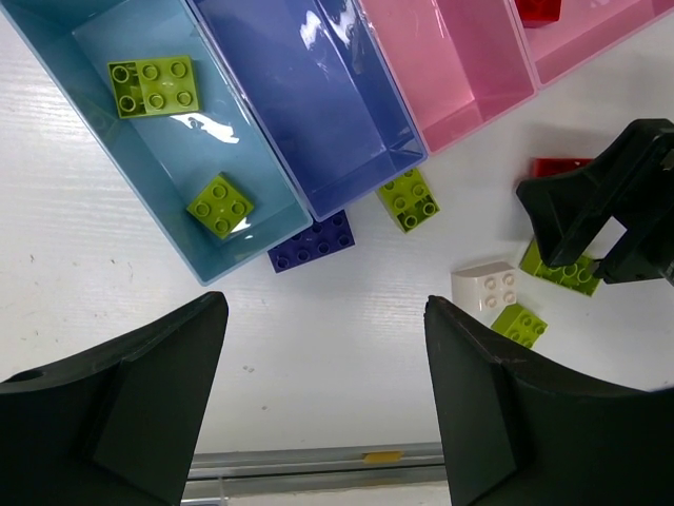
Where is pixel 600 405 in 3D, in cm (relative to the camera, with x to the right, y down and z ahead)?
(3.0, 1.7, 4.6)

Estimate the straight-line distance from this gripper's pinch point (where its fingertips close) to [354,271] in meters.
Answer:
0.177

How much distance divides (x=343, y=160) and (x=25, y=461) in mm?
260

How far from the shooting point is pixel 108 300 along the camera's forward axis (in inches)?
11.76

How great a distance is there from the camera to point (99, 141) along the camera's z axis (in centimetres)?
20.2

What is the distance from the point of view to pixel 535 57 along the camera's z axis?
296mm

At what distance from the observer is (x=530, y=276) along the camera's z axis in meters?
0.356

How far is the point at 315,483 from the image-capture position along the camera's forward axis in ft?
1.248

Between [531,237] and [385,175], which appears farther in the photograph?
[531,237]

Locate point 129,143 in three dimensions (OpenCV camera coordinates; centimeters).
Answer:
(-12.0, -6.5, 23.7)

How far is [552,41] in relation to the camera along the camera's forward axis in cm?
29.5

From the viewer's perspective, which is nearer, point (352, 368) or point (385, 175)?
point (385, 175)

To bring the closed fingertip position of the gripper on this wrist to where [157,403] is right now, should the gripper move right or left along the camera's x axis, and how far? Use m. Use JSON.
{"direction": "left", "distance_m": 0.036}

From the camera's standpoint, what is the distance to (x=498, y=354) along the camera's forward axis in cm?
8.9

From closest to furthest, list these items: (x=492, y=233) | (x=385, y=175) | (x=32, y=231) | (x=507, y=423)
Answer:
1. (x=507, y=423)
2. (x=385, y=175)
3. (x=32, y=231)
4. (x=492, y=233)

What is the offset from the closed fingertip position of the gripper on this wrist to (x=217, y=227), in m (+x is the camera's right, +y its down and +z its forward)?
(-0.073, -0.036, 0.123)

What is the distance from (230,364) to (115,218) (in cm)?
13.9

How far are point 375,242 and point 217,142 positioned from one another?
0.136 metres

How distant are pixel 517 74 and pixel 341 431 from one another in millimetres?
312

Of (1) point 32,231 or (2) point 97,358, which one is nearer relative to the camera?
(2) point 97,358

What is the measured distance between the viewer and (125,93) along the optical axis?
24.5 cm

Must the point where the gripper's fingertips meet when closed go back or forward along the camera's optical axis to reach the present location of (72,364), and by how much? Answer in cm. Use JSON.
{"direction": "back", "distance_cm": 6.6}

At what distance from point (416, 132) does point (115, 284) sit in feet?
0.761

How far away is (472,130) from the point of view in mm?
235

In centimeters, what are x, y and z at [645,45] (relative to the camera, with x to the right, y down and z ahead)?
(23.4, -16.0, 31.1)

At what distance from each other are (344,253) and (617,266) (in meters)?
0.177

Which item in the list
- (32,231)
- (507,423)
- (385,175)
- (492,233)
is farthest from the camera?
(492,233)
